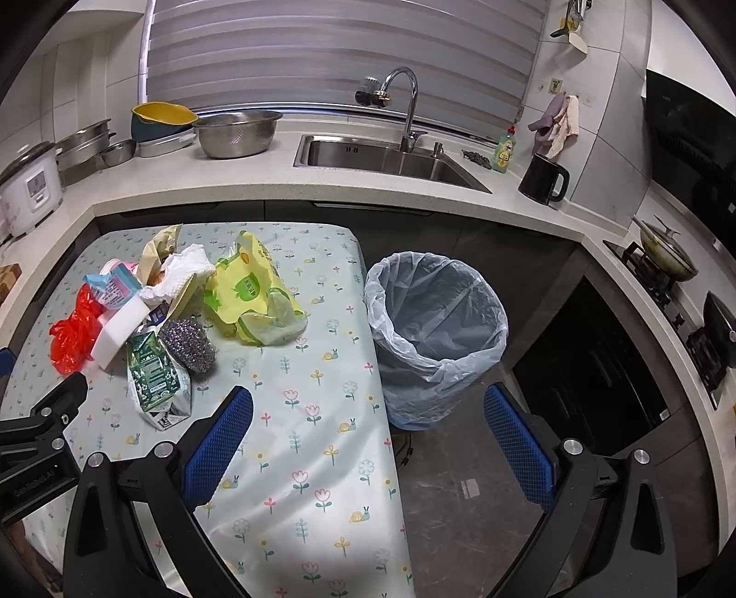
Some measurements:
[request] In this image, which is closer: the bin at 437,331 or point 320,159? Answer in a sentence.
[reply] Of the bin at 437,331 and point 320,159, the camera is closer to the bin at 437,331.
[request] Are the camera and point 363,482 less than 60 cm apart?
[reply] yes
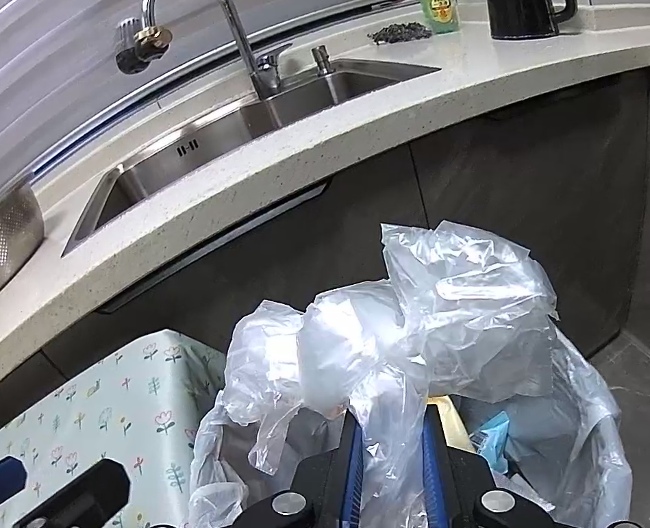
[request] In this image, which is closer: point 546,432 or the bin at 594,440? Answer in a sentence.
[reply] Of point 546,432 and the bin at 594,440, the camera is closer to the bin at 594,440.
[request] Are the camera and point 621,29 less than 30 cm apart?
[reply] no
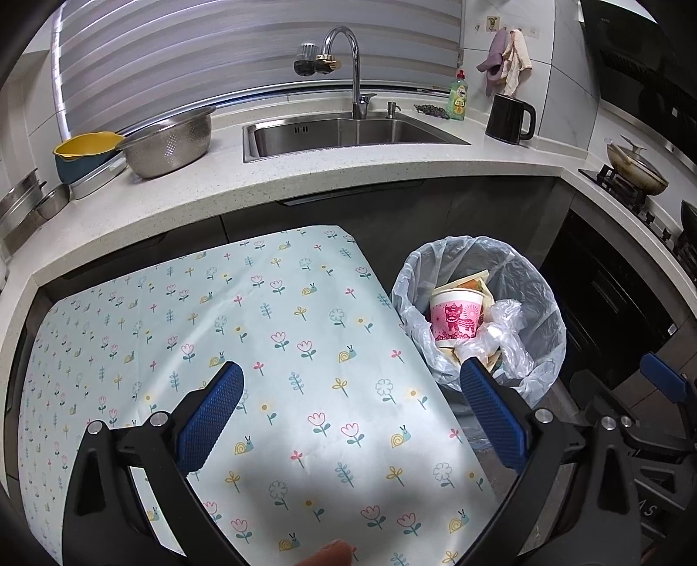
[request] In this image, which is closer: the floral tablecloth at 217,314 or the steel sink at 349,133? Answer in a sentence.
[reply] Of the floral tablecloth at 217,314 and the steel sink at 349,133, the camera is closer to the floral tablecloth.
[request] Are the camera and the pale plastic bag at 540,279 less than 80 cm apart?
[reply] yes
